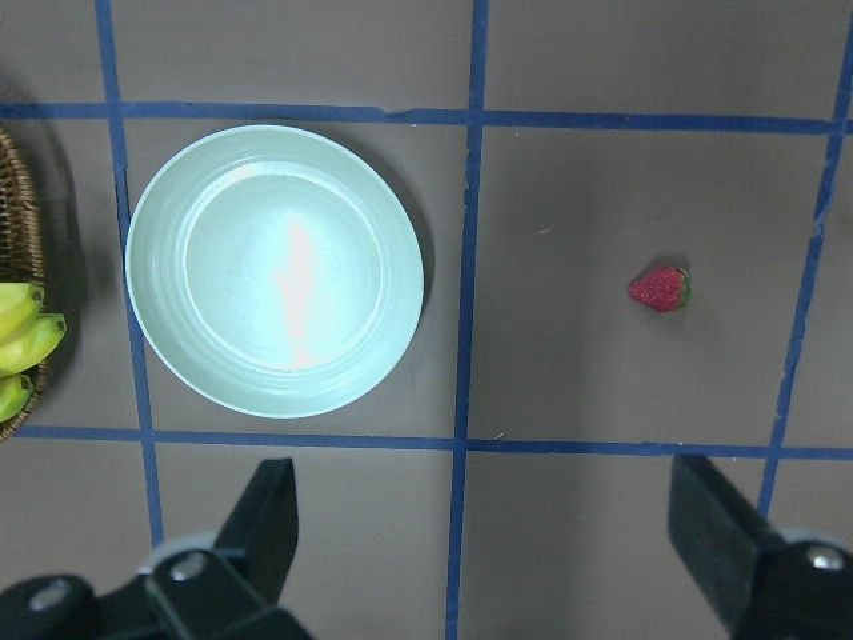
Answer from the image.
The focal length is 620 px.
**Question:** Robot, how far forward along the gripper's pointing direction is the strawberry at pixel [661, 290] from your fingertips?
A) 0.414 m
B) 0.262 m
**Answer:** B) 0.262 m

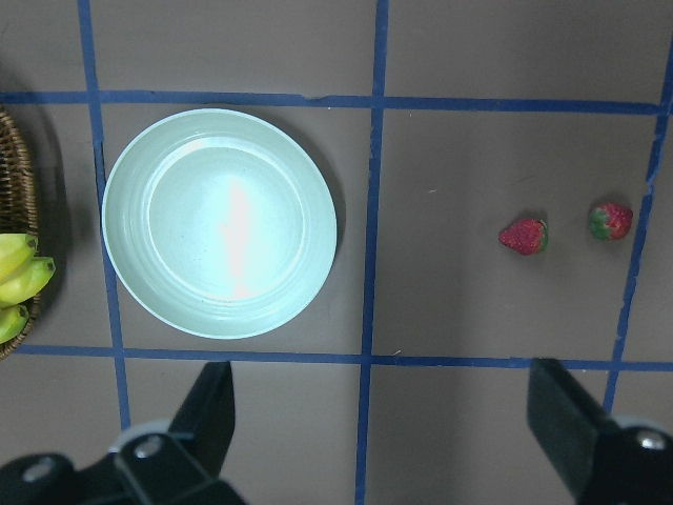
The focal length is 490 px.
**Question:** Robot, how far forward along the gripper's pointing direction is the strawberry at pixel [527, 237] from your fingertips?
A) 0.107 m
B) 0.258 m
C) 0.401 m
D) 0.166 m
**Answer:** B) 0.258 m

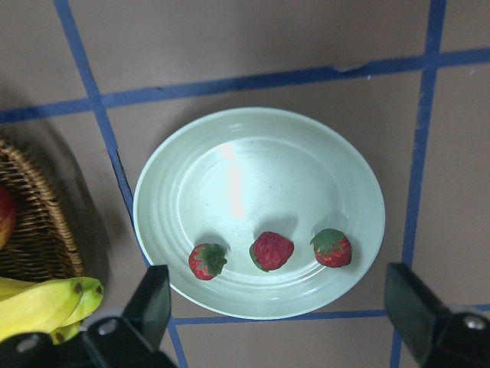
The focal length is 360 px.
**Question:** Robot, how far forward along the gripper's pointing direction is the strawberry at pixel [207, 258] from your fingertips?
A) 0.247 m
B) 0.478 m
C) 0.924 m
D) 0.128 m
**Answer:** D) 0.128 m

